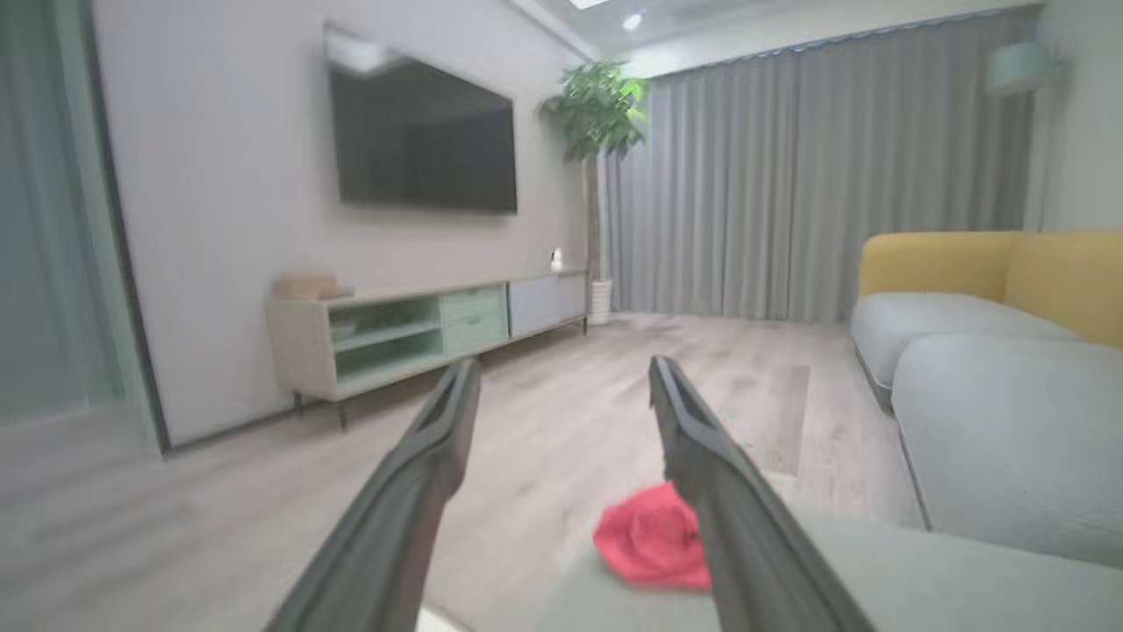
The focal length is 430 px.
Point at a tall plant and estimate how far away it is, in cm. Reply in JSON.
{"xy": [602, 106], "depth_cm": 296.7}
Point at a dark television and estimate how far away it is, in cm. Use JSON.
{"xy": [421, 140], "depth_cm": 209.7}
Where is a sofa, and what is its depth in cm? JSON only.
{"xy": [990, 262], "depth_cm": 209.4}
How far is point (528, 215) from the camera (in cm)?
304.5
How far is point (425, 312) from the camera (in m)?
1.992
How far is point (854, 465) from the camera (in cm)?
123.4
